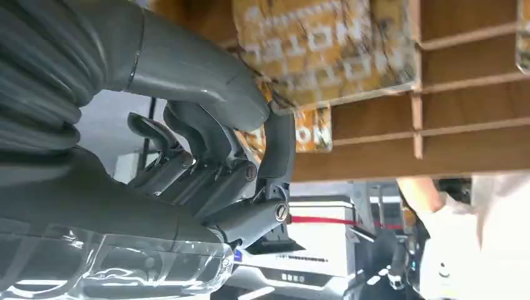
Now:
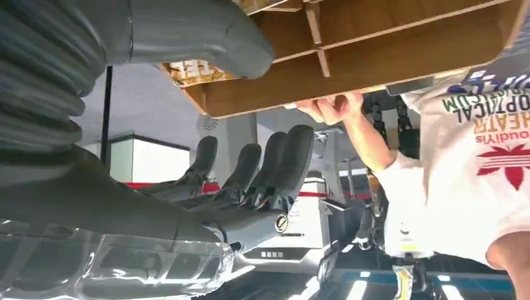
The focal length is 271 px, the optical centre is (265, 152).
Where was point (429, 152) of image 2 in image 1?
[484, 198]
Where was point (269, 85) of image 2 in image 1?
[347, 156]
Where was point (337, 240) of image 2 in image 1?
[363, 271]
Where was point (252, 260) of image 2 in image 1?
[272, 282]
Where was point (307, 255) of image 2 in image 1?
[329, 283]
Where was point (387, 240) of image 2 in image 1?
[423, 282]
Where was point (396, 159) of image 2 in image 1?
[446, 203]
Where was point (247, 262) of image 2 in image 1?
[266, 283]
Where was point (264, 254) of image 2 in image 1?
[284, 276]
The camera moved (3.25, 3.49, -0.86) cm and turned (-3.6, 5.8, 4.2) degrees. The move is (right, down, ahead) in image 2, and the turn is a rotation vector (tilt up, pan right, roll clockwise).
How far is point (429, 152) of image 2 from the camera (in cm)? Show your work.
Same point in image 1: (484, 198)
Lens distortion: small
Without the rotation = (484, 198) rotated by (3.6, -5.8, -4.2) degrees = (443, 164)
Shift in x = 443 − 429 = 14 px
Pixels from centre = 443 − 265 = 178 px
Depth = (focal length × move right − pixels from centre × move ahead) ÷ shift = (271 × 3.25 − 178 × (-0.86)) ÷ 14 = (880.75 − (-153.08)) ÷ 14 = 1033.83 ÷ 14 = 73.8 cm
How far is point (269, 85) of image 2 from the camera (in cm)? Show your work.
Same point in image 1: (347, 156)
Lens distortion: small
Without the rotation = (347, 156) rotated by (3.6, -5.8, -4.2) degrees = (317, 134)
Shift in y = 134 − 85 = 49 px
Pixels from centre = 134 − 152 = -18 px
Depth = (focal length × move down − pixels from centre × move ahead) ÷ shift = (271 × 3.49 − (-18) × (-0.86)) ÷ 49 = (945.79 − 15.48) ÷ 49 = 930.31 ÷ 49 = 19.0 cm
